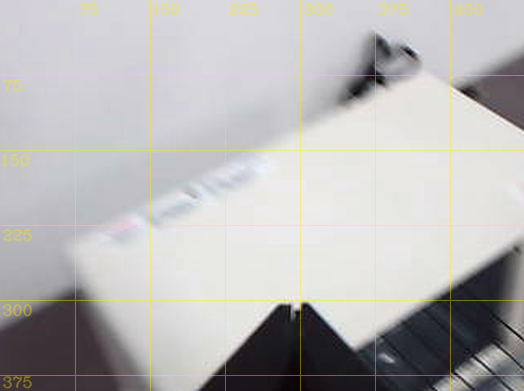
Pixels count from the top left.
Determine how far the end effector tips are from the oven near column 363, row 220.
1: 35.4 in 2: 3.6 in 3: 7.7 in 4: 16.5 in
4
